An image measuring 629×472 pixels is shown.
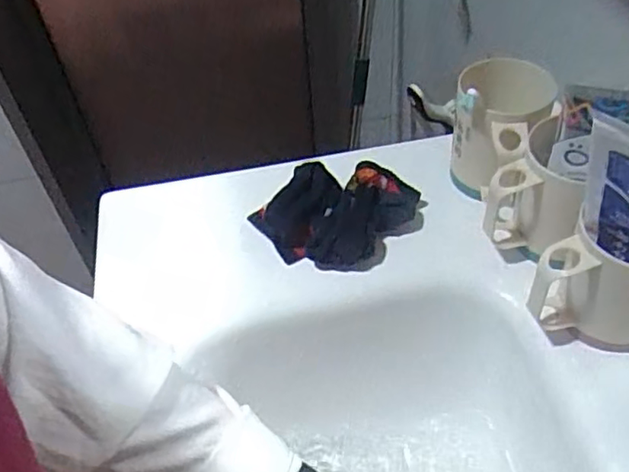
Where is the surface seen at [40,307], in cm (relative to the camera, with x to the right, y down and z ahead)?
(-12.7, 3.3, 28.4)

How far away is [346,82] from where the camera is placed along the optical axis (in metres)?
1.257

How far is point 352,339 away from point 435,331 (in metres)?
0.072

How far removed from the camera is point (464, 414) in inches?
21.12

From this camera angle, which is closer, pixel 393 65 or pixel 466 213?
pixel 466 213

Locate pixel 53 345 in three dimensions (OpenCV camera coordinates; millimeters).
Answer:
(-121, 51, 282)

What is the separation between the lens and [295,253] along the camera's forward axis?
1.712 feet

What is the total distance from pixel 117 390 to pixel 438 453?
336 mm

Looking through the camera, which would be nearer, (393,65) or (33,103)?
(393,65)

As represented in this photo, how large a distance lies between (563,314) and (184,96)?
1218mm

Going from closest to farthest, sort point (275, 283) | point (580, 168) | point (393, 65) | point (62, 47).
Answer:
point (580, 168), point (275, 283), point (393, 65), point (62, 47)

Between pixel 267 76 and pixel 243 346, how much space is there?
0.964 metres

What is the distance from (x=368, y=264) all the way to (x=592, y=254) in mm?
183

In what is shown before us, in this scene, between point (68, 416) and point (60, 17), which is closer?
point (68, 416)

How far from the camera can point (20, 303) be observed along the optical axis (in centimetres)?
27.6

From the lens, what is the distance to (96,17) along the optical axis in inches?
52.45

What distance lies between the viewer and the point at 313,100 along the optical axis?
1.362m

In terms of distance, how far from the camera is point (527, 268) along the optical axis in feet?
1.659

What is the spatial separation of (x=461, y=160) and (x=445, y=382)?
0.197 meters

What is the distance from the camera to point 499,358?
1.678 ft

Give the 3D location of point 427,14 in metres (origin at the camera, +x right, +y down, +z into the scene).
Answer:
(0.166, -0.326, 0.896)

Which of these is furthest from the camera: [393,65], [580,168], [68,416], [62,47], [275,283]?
[62,47]

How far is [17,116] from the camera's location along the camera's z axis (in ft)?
3.692
